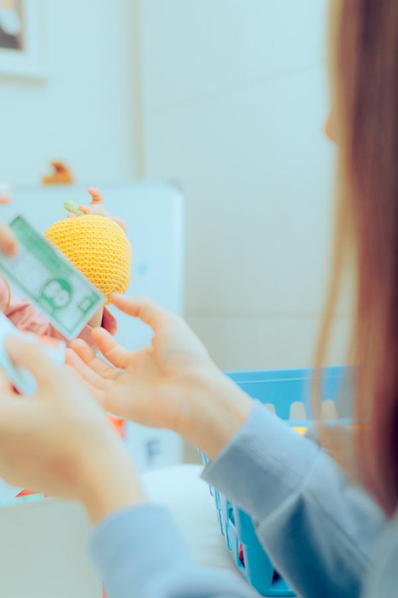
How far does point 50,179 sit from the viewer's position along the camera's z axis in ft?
3.11

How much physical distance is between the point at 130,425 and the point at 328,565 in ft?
2.09

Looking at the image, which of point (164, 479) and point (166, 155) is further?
point (166, 155)

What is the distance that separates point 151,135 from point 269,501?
3.69ft

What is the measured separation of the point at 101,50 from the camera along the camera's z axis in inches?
56.9

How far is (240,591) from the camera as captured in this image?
36cm

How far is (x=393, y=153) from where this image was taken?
0.34 meters

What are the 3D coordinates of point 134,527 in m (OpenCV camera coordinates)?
(-0.03, 0.11, 0.32)

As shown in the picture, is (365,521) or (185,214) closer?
(365,521)

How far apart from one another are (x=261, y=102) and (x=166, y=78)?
0.29 m

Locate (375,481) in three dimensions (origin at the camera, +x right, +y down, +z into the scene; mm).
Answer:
(97, 100, 380)

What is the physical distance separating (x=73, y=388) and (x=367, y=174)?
0.61ft

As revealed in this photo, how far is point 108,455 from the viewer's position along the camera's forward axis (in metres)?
0.34

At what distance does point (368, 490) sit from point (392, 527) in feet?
0.26

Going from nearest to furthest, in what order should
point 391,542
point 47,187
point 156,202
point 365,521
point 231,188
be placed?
point 391,542 < point 365,521 < point 47,187 < point 156,202 < point 231,188

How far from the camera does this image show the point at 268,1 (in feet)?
3.88

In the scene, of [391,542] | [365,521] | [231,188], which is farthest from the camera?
[231,188]

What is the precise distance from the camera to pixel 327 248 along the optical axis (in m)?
1.09

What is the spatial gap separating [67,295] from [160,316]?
0.10 metres

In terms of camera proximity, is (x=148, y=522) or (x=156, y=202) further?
(x=156, y=202)

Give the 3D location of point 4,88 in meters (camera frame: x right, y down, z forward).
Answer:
(-0.37, -0.40, 1.32)

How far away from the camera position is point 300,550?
0.45 metres

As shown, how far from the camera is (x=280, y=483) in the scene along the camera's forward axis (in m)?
0.46
